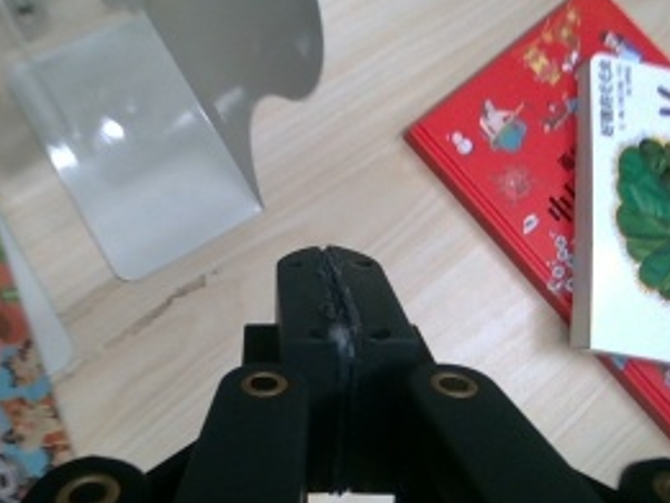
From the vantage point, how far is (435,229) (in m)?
0.325

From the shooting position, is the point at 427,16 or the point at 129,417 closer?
the point at 129,417

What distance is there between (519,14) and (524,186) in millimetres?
123

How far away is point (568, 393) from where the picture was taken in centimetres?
32.1

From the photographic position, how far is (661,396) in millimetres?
323

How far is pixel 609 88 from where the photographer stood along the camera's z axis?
13.66 inches

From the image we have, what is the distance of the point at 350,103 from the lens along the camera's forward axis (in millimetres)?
330

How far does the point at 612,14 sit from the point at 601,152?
0.108 metres

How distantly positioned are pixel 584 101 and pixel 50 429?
1.125 ft

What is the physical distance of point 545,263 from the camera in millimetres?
324

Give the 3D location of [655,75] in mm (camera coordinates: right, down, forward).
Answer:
(192, -106, 357)

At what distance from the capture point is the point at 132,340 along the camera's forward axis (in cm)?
27.1

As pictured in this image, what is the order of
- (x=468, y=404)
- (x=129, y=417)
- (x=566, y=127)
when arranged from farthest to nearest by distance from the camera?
(x=566, y=127) > (x=129, y=417) > (x=468, y=404)

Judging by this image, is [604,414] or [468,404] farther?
[604,414]

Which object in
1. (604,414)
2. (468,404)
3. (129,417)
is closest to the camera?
(468,404)

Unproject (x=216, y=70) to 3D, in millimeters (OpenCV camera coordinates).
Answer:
(-60, -91, 275)

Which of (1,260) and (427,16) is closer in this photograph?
(1,260)

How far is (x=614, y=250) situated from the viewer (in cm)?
31.9

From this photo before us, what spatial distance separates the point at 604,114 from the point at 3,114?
13.26 inches

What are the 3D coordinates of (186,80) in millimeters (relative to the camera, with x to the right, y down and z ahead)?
(-84, -96, 308)

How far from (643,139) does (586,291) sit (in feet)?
0.328

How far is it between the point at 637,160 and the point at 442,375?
1.022ft

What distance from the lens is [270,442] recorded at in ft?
0.198
